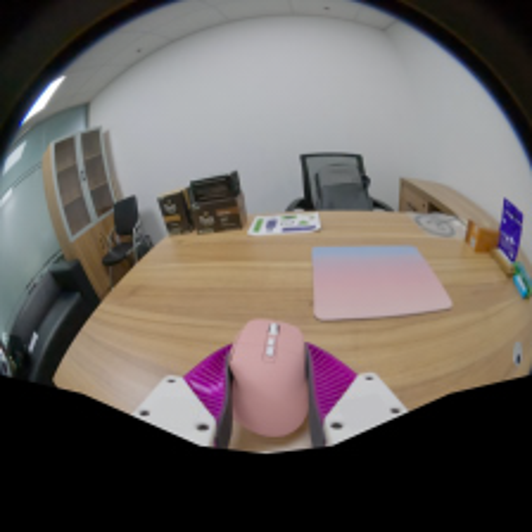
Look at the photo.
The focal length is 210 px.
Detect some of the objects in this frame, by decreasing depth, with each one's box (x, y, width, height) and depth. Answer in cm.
- black chair: [102, 195, 50, 92]; 178.0 cm
- black chair: [287, 152, 107, 59]; 110.4 cm
- black cardboard box: [157, 190, 38, 45]; 60.3 cm
- black cardboard box: [192, 192, 55, 43]; 58.8 cm
- white paper sheet: [247, 211, 74, 24]; 58.7 cm
- black cardboard box: [190, 171, 50, 31]; 55.2 cm
- pink blue mouse pad: [314, 247, 137, 74]; 34.3 cm

